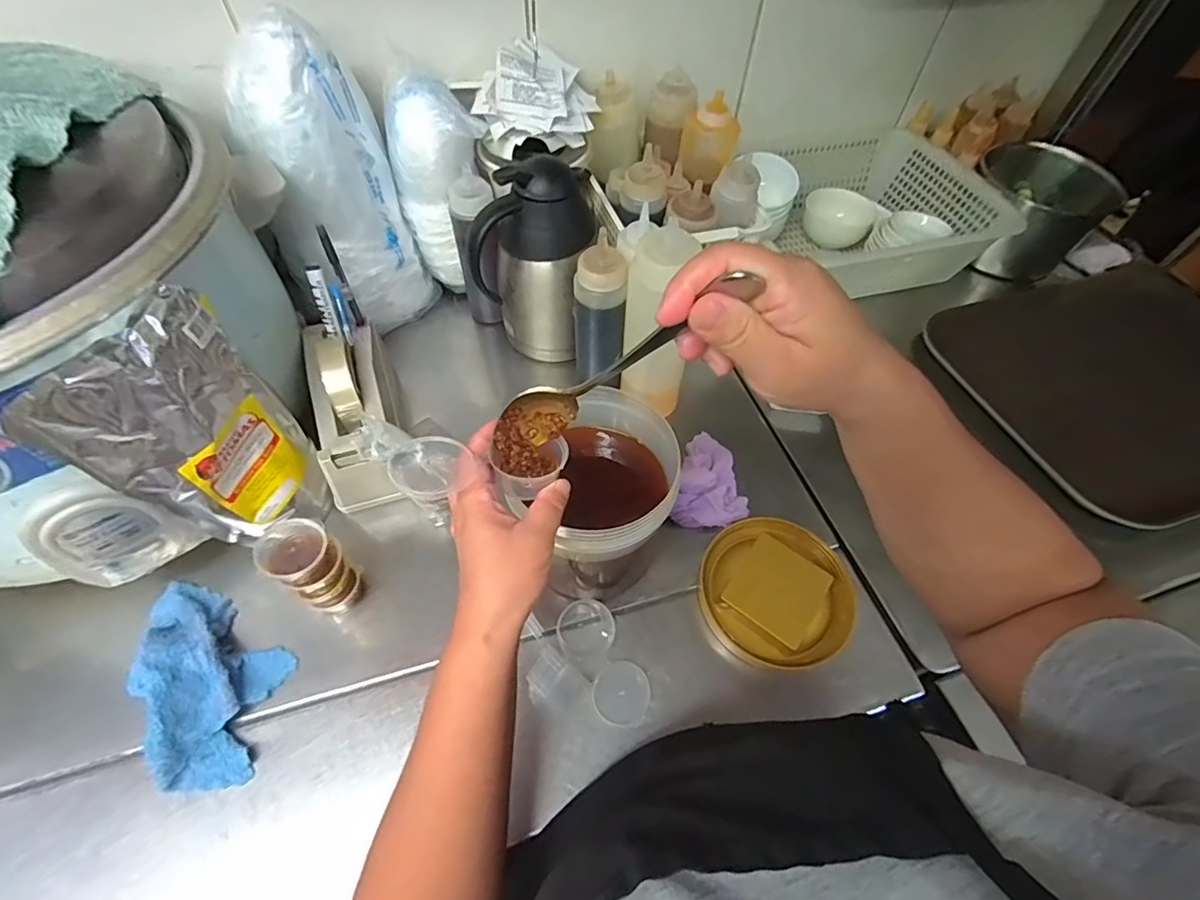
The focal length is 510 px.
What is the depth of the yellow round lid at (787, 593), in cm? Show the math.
Opposite edges: (698, 594), (857, 594)
Actual size ~ 15.1 cm
Apparent size = 857 - 698 = 159 px
Depth = focal length * actual size / apparent size = 510 * 15.1 / 159 = 48.4 cm
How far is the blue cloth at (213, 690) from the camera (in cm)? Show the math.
Opposite edges: (235, 607), (160, 790)
Actual size ~ 16.4 cm
Apparent size = sqrt((235 - 160)**2 + (790 - 607)**2) = 198 px
Depth = focal length * actual size / apparent size = 510 * 16.4 / 198 = 42.2 cm
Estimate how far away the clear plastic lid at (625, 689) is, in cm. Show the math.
Opposite edges: (622, 660), (622, 728)
Actual size ~ 5.9 cm
Apparent size = 728 - 660 = 68 px
Depth = focal length * actual size / apparent size = 510 * 5.9 / 68 = 44.2 cm
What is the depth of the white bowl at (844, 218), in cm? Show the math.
Opposite edges: (802, 217), (878, 217)
Actual size ~ 12.2 cm
Apparent size = 878 - 802 = 76 px
Depth = focal length * actual size / apparent size = 510 * 12.2 / 76 = 81.9 cm
